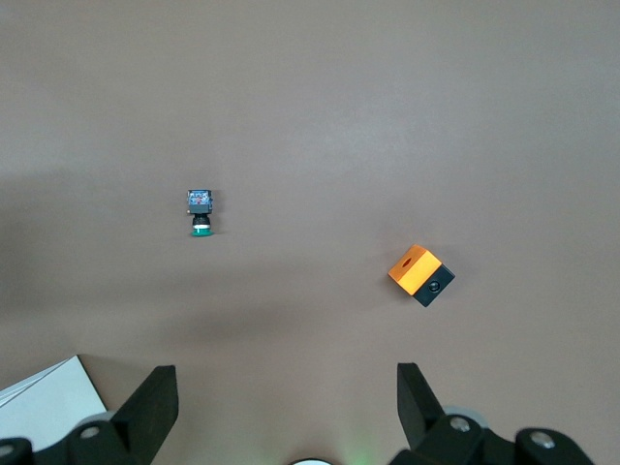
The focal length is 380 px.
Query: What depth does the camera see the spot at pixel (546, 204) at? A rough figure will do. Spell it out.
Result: Sixty-seven centimetres
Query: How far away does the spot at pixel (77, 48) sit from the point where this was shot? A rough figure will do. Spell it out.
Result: Sixty-three centimetres
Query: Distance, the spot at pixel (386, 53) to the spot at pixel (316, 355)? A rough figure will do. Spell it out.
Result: Fifty-five centimetres
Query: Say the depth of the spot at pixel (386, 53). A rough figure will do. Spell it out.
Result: Sixty-three centimetres
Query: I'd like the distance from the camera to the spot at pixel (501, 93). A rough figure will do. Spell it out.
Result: Sixty-four centimetres
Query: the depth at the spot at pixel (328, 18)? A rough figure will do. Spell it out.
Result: Sixty-three centimetres
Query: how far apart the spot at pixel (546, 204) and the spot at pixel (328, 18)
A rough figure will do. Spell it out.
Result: Fifty centimetres
